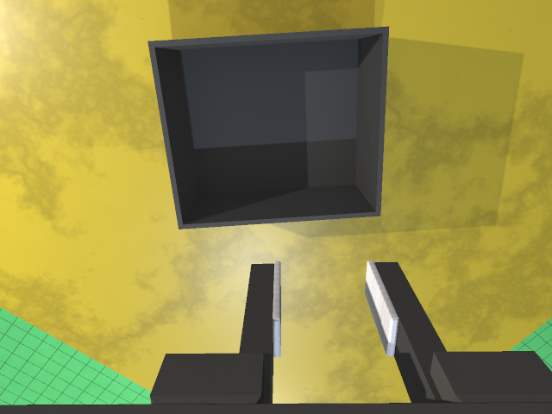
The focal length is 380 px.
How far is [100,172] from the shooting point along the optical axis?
390 mm

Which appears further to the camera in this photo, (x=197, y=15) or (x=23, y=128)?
(x=23, y=128)

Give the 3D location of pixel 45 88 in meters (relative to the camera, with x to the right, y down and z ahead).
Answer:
(-0.218, -0.112, 0.360)

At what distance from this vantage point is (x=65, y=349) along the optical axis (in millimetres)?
1274

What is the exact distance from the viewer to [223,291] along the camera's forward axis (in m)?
0.45

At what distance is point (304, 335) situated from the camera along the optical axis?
47.2 cm

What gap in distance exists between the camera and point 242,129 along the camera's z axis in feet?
1.24

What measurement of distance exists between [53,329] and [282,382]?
0.958 ft

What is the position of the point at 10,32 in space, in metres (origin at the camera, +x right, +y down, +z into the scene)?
(-0.239, -0.157, 0.342)

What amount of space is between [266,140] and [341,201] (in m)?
0.10

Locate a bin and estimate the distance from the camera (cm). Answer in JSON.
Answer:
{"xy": [273, 125], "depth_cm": 37.6}

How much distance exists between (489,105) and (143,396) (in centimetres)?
142.7

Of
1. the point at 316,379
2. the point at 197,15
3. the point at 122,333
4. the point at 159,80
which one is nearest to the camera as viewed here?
the point at 159,80

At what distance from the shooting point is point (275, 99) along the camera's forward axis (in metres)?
0.37

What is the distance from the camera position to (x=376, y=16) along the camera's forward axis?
34.7 cm

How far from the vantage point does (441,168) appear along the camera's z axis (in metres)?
0.40

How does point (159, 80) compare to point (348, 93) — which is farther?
point (348, 93)

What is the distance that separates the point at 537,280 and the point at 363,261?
0.704 feet
